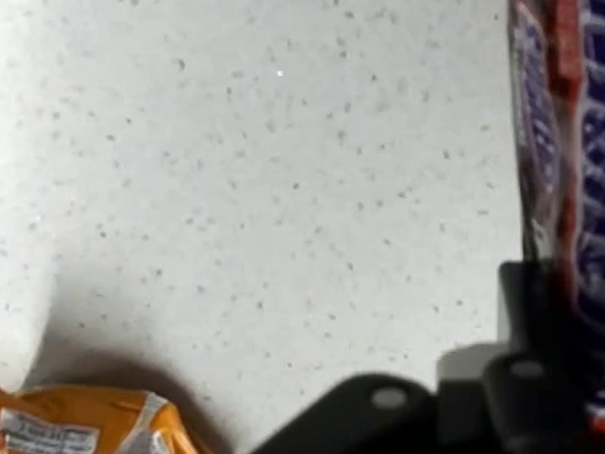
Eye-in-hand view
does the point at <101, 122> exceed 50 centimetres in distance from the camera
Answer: no
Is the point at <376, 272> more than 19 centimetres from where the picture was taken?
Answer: yes
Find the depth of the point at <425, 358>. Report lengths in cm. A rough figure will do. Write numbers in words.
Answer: thirty-five centimetres
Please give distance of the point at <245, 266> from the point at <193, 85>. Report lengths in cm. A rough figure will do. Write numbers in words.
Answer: seven centimetres
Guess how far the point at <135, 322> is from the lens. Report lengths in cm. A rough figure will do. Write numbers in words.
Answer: thirty-five centimetres
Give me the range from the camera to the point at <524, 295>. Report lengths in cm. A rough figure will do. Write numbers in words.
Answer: fifteen centimetres
